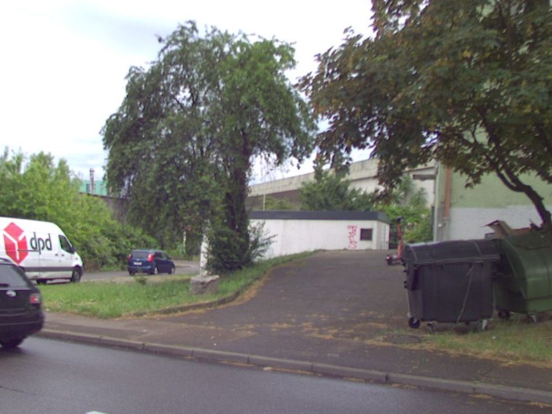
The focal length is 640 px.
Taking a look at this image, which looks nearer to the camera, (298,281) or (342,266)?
(298,281)

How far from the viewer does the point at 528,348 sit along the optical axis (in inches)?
365

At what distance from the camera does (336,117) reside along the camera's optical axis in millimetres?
10182

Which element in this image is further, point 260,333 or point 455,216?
point 455,216

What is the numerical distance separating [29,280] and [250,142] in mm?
8362

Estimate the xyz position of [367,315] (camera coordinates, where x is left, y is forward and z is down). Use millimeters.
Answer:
(-1680, 12294, 1991)

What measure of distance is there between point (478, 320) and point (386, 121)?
3.50 m

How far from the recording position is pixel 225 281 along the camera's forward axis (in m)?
16.7

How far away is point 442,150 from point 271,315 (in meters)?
4.37

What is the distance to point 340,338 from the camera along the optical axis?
34.6 ft

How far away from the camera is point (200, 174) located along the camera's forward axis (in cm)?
1658

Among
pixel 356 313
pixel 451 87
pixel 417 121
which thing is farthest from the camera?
pixel 356 313

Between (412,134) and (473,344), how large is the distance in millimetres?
3170

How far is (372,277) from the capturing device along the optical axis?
15.7 metres

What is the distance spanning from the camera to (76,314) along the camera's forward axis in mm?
8423

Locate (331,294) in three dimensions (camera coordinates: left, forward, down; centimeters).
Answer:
(-118, 1433, 188)

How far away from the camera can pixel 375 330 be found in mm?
11027

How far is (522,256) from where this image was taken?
10.4 meters

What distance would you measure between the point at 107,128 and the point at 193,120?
8.70 feet

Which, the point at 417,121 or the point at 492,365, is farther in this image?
the point at 417,121

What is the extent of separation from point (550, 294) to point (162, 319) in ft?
22.0

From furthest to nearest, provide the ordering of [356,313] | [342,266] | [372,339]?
1. [342,266]
2. [356,313]
3. [372,339]

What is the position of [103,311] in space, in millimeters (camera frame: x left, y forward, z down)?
(3579, 12824, 2106)
